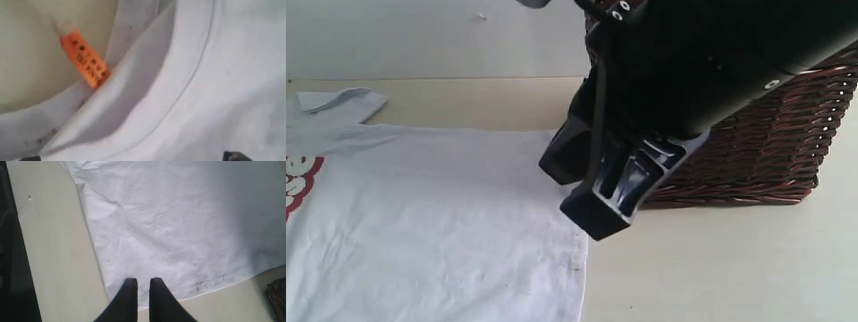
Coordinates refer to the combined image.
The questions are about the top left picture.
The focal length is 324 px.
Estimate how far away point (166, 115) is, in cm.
19.0
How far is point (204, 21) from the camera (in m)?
0.188
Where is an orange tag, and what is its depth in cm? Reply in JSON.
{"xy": [84, 60], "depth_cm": 18.0}
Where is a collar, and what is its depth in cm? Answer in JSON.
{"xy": [195, 46], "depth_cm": 18.7}
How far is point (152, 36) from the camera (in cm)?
19.0
